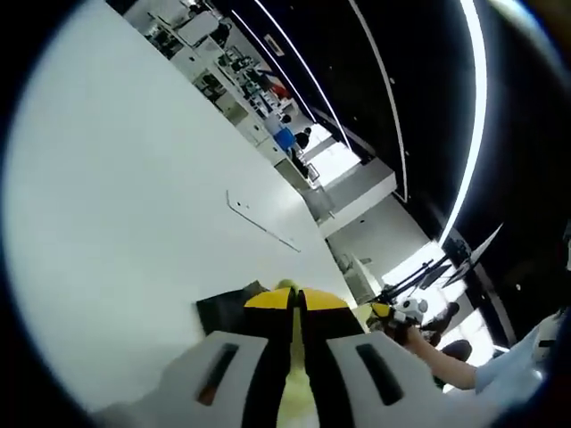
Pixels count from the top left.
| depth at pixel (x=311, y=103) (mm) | 5904 |
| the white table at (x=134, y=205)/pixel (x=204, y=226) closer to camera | white table at (x=134, y=205) |
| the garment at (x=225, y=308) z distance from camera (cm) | 18.1 |
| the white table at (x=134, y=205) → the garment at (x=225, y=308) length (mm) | 156 |
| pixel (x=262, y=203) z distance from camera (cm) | 53.2 |
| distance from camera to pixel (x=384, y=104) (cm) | 272.9 |
